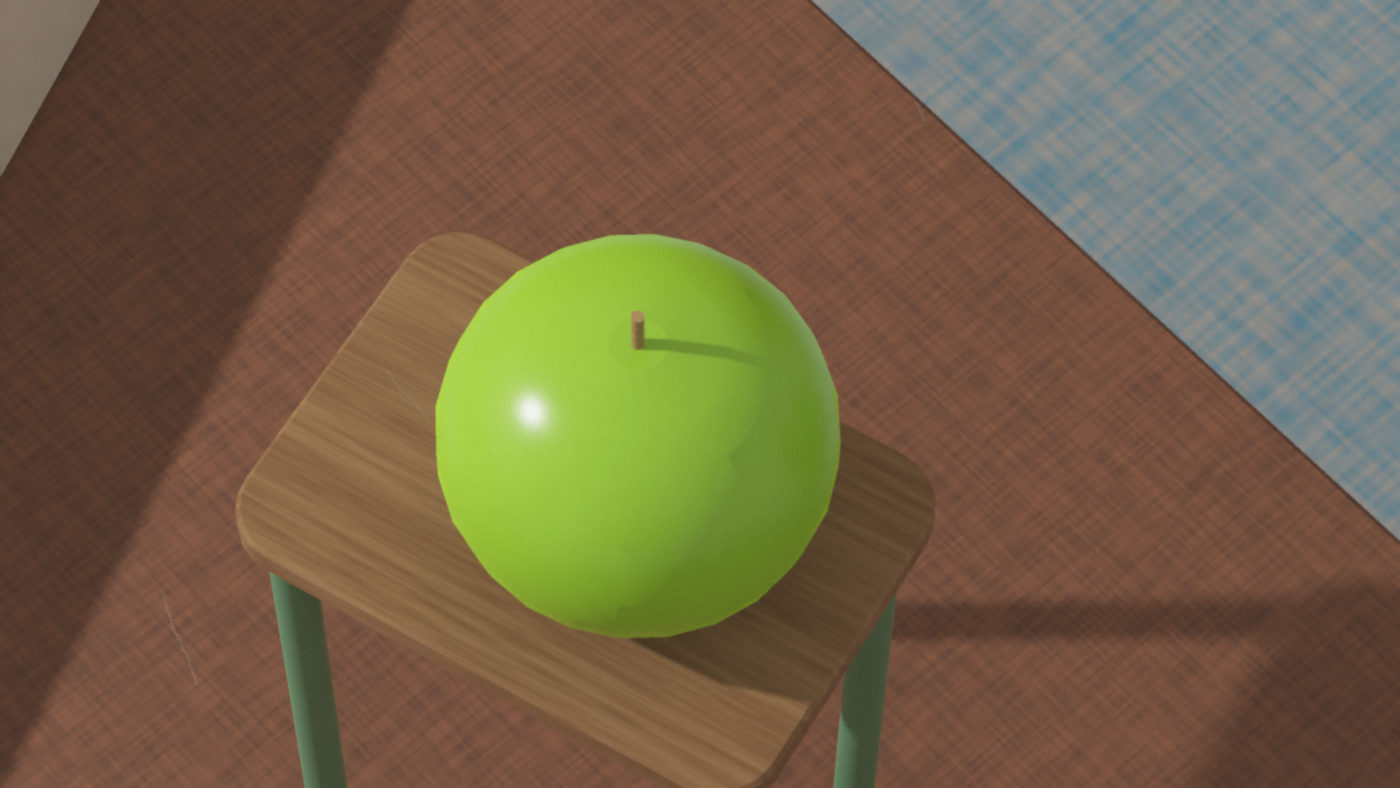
Please compare the point at (1131,283) and the point at (1259,442) and say which is nearer to the camera.
Options: the point at (1131,283) | the point at (1259,442)

the point at (1259,442)

What's the straight distance from the point at (865,754) over to the point at (513,237)?
Options: 37 centimetres | 19 centimetres | 26 centimetres

19 centimetres

Compared with the point at (865,754), is the point at (1238,6) closer to the camera?
Options: No | Yes

No

Along the viewing direction, how far away is the point at (58,72)?
Options: 232 centimetres | 112 centimetres

112 centimetres

what is distance of the point at (513,237) to the camera
Options: 68 centimetres | 178 centimetres | 42 centimetres | 110 centimetres

110 centimetres

Let me know whether the point at (85,418) is farther from the camera than 80 centimetres.
Options: Yes | No

Yes

How far do you reckon the point at (1238,6) is from the point at (58,72)?
Options: 108 centimetres | 51 centimetres

108 centimetres

